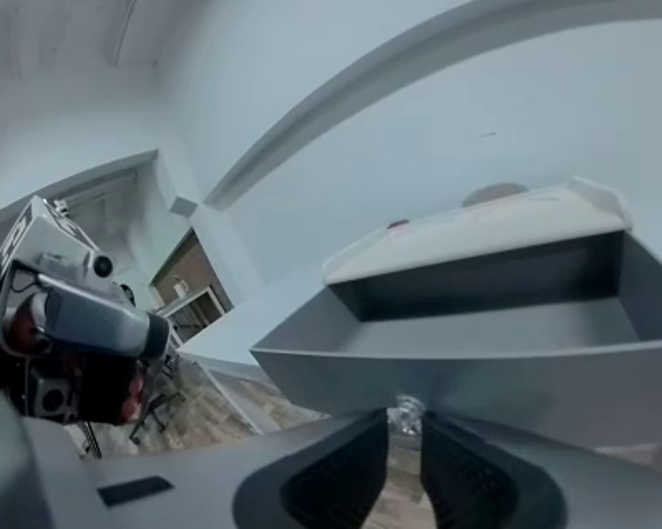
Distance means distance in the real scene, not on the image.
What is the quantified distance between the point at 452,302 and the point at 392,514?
0.917 m

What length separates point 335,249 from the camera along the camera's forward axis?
1540mm

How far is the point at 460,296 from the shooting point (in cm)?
17.6

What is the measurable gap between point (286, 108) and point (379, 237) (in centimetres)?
124.1

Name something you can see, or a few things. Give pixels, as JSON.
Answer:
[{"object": "small knob", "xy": [405, 410]}]

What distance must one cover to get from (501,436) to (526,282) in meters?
0.123

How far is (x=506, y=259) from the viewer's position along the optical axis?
0.139 m

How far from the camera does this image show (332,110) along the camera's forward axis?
121.1cm

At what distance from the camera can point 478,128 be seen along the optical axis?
0.829 m

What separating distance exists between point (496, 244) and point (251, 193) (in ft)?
6.303

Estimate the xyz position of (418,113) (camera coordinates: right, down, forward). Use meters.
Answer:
(0.343, -0.666, 0.959)

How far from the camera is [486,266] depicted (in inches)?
5.92

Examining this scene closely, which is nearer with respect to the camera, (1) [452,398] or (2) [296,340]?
(1) [452,398]

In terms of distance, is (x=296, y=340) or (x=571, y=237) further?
(x=296, y=340)

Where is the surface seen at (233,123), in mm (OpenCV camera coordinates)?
(-652, -879, 1529)

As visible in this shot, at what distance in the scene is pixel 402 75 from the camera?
937 mm

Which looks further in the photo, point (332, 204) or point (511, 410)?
point (332, 204)

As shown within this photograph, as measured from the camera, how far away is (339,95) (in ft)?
3.734
